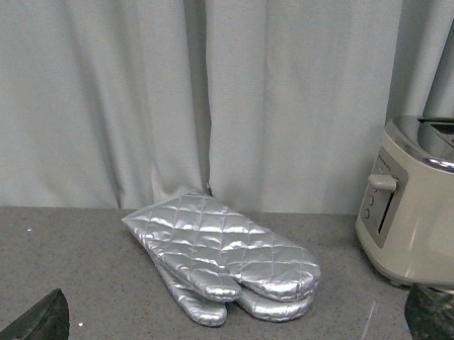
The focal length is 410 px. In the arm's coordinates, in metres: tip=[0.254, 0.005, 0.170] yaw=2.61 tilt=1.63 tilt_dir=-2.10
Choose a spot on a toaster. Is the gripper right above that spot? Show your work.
Toaster: at (439, 216)
Going straight down, the gripper lands: below the image
Error right in the image ≈ 0.274 m
Error up in the image ≈ 0.332 m
Image right, in the arm's axes = (cos(yaw), sin(yaw)) = (cos(2.61), sin(2.61)) = (-0.862, 0.507)
Image up, in the arm's axes = (-sin(yaw), cos(yaw)) = (-0.507, -0.862)
Move = error right × image right + error up × image up = 0.274 × (-0.862, 0.507) + 0.332 × (-0.507, -0.862) = (-0.405, -0.147) m
Target = tip + move = (0.254, 0.005) + (-0.405, -0.147) = (-0.151, -0.142) m
Distance to move = √((-0.405)² + (-0.147)²) = 0.431 m
Lined up (within 0.02 m)? 0.431 ≥ 0.02, so no
